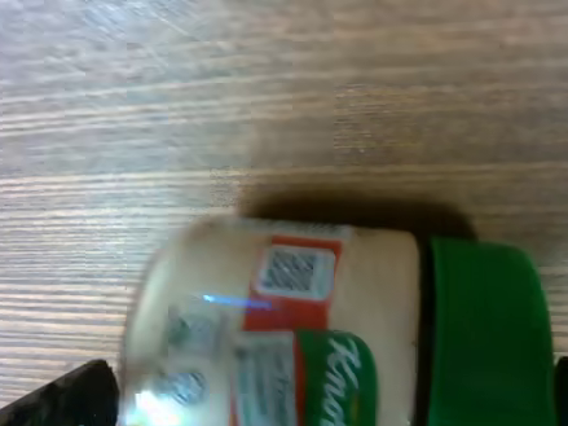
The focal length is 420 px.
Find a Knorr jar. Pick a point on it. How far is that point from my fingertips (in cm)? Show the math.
Where the fingertips would meet: at (331, 382), depth ≈ 9.5 cm
Knorr jar: at (334, 343), depth ≈ 7.9 cm
Forward = object depth − fingertip depth = 7.9 − 9.5 = -1.6 cm
Right of the fingertips ≈ 0.1 cm
Down from the fingertips ≈ -1.3 cm
Straight-line distance = √(forward² + right² + down²) = √((-1.6)² + 0.1² + (-1.3)²) = 2.1 cm
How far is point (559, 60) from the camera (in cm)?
9.1
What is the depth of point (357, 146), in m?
0.11
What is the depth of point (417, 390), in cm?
8.1
